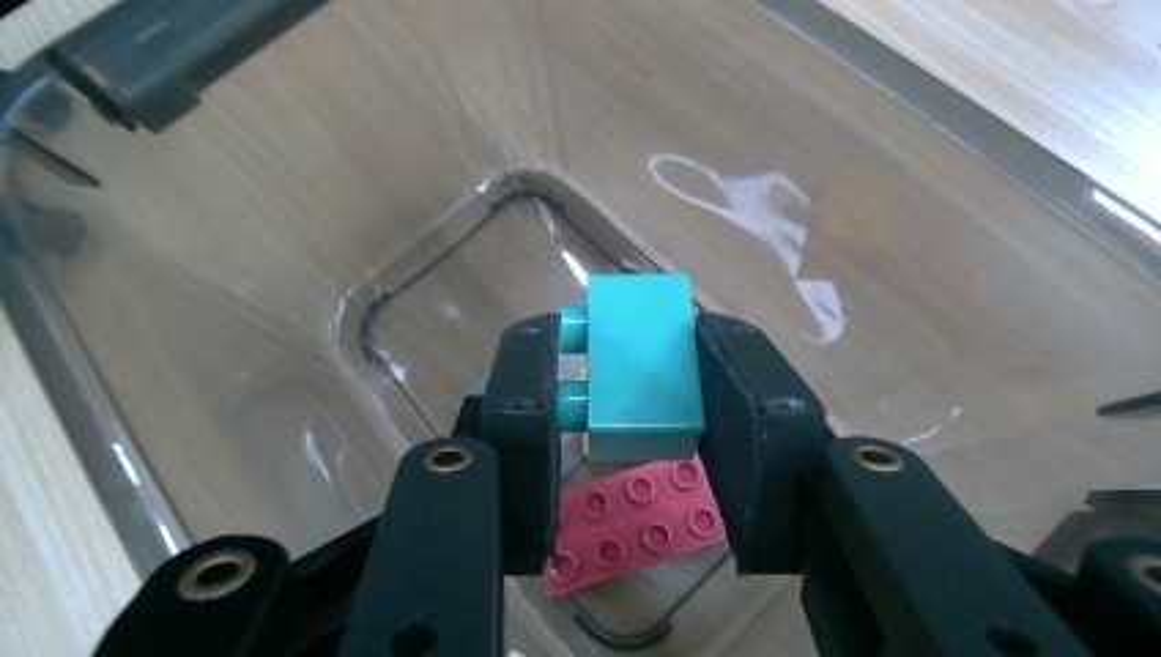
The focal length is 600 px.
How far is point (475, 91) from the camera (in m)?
0.289
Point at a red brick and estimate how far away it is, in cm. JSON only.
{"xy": [639, 524], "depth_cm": 19.8}
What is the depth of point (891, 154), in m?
0.254
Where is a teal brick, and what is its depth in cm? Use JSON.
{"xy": [639, 362], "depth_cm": 10.5}
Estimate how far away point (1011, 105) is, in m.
0.257
